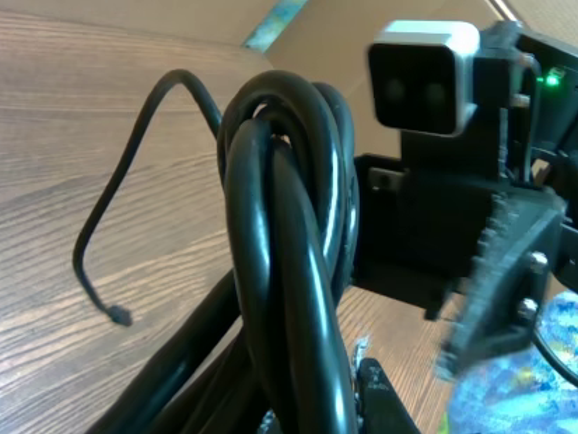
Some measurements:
closer to camera (the spot at (112, 115) vs the spot at (130, 371)): the spot at (130, 371)
closest between the spot at (510, 283) and the spot at (252, 268): the spot at (252, 268)
estimated depth of the spot at (104, 409): 0.41 metres
foreground pick, the spot at (49, 73) vs the spot at (336, 426): the spot at (336, 426)
3D dist the spot at (252, 268) to the spot at (112, 115): 0.62 metres
line length the spot at (130, 371) to the spot at (49, 73): 0.39 metres
